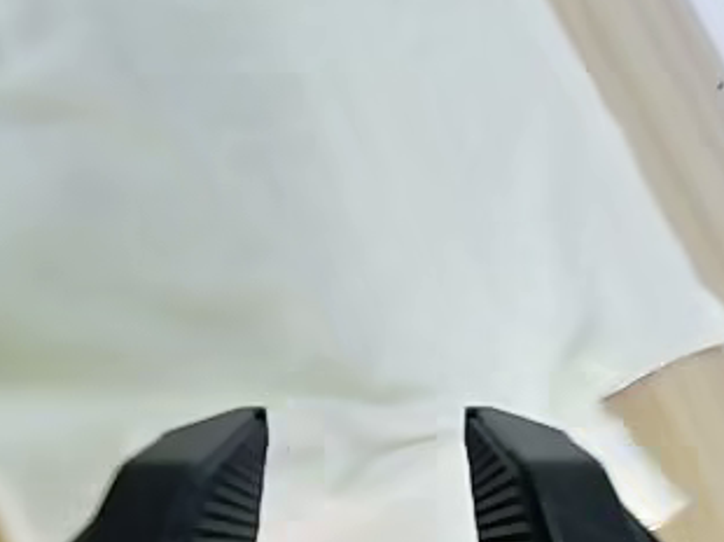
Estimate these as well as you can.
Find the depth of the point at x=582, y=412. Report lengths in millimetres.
about 302 mm
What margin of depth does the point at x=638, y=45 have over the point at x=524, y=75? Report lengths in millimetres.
about 108 mm
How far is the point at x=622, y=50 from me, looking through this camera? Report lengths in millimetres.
about 492 mm
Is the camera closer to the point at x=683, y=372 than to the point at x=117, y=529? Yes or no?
no
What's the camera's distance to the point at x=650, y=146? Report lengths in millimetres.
about 453 mm
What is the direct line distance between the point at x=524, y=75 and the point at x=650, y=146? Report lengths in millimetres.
about 103 mm
